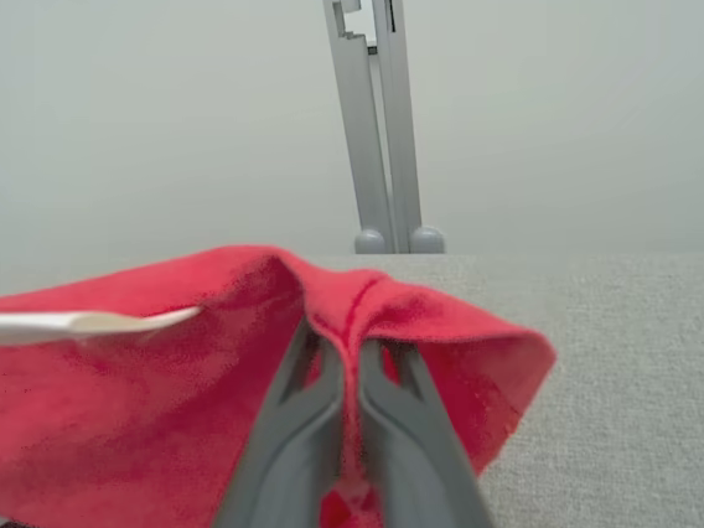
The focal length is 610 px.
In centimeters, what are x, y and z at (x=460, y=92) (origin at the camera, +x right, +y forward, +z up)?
(11.2, 63.6, 17.7)

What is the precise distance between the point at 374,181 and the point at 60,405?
1.949 ft

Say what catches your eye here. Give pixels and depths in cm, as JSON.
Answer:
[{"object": "white label", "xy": [56, 325], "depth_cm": 11.7}]

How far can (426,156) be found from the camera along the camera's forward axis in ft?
2.228

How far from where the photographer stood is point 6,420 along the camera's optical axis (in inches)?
5.58

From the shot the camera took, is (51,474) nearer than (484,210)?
Yes

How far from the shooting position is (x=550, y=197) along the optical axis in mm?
666

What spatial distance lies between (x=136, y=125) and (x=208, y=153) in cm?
9.8

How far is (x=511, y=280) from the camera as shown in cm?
38.1

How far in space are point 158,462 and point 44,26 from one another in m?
0.736

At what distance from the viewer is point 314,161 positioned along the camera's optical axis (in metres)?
0.716

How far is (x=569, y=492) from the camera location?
0.767ft

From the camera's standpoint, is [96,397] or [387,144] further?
[387,144]

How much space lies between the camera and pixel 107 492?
0.140 meters

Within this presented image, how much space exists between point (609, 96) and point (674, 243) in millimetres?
177

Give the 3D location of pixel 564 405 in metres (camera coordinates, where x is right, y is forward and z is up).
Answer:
(0.093, 0.272, -0.062)

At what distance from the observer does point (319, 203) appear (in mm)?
742

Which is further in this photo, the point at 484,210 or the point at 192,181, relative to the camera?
the point at 192,181
